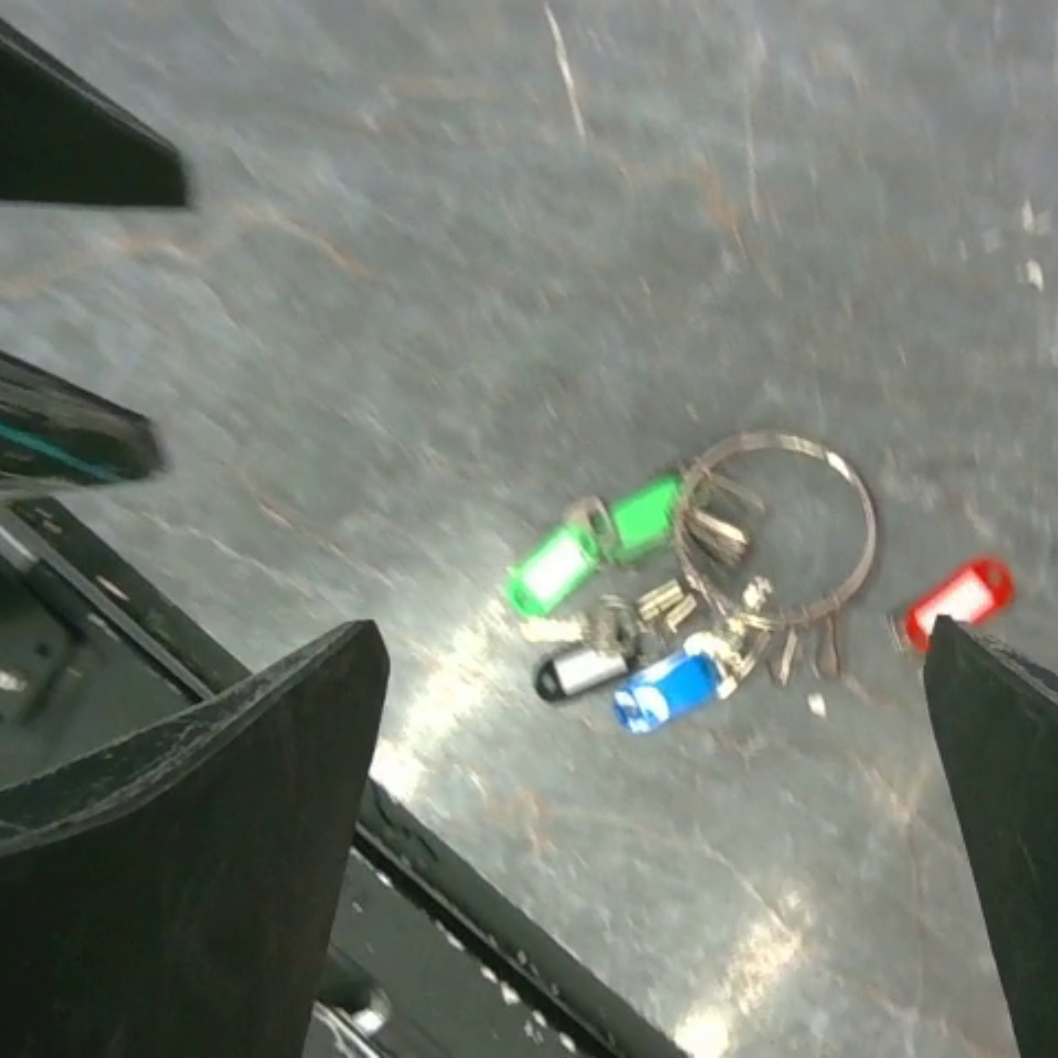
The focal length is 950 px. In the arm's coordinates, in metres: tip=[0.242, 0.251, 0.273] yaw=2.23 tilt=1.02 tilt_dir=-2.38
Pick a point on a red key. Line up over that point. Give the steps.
Red key: pixel (970, 589)
Where the gripper would land: (760, 646)
Error right in the picture ≈ 0.087 m
Error up in the picture ≈ 0.022 m
Picture right, in the arm's axes = (cos(yaw), sin(yaw)) = (cos(2.23), sin(2.23)) = (-0.612, 0.790)
Picture up, in the arm's axes = (-sin(yaw), cos(yaw)) = (-0.790, -0.612)
Move = error right · picture right + error up · picture up = 0.087 · (-0.612, 0.790) + 0.022 · (-0.790, -0.612) = (-0.071, 0.055) m
New position = tip + move = (0.242, 0.251) + (-0.071, 0.055) = (0.171, 0.306) m
Distance to move = √((-0.071)² + 0.055²) = 0.090 m
Lined up already (within 0.02 m)? 0.090 ≥ 0.02, so no
